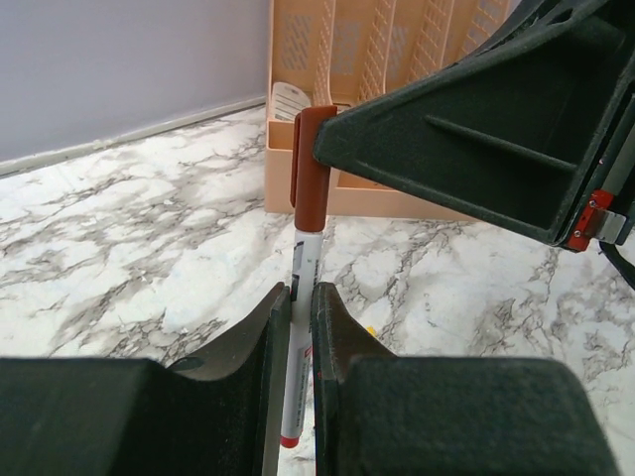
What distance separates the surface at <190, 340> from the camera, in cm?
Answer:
Approximately 34.0 cm
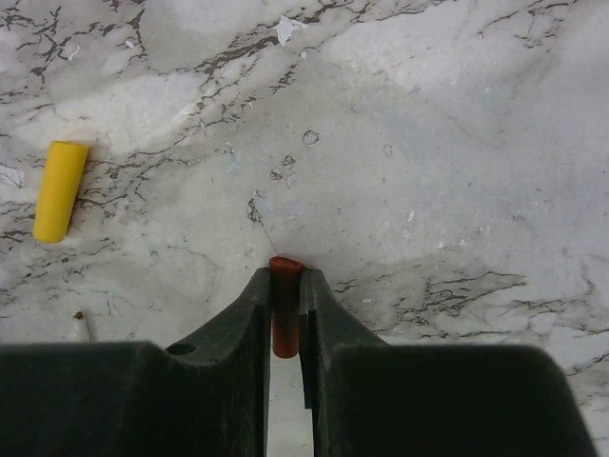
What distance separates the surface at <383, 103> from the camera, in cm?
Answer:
Approximately 13.3 cm
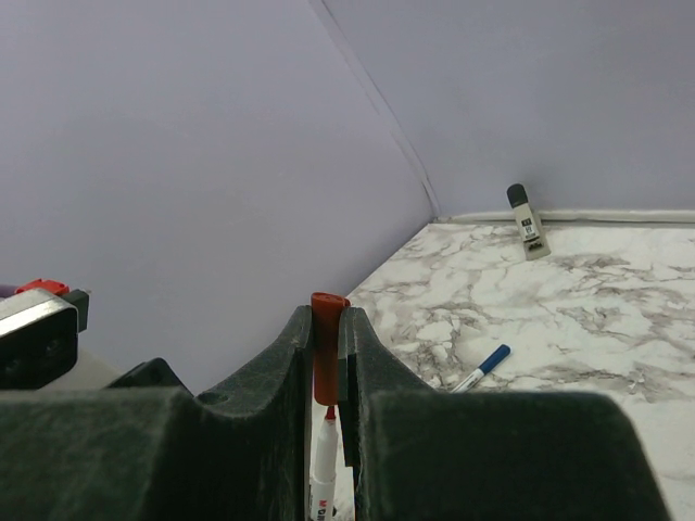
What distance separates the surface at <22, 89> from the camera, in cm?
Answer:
Approximately 57.0 cm
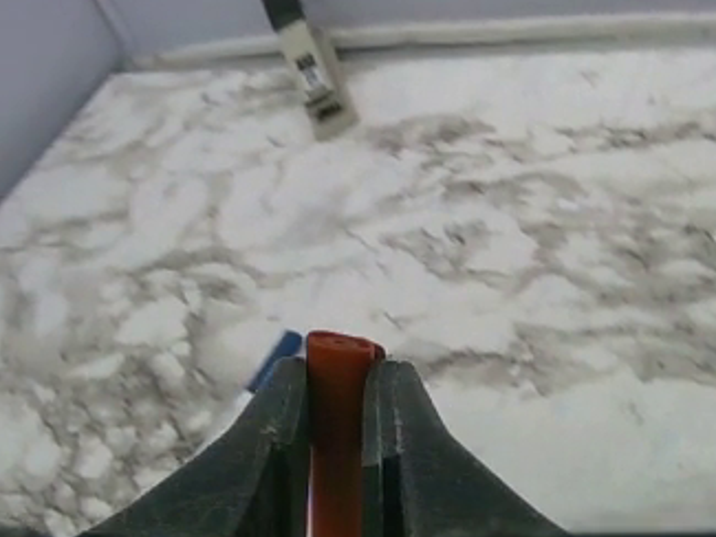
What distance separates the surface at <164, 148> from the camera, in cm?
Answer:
Approximately 69.3 cm
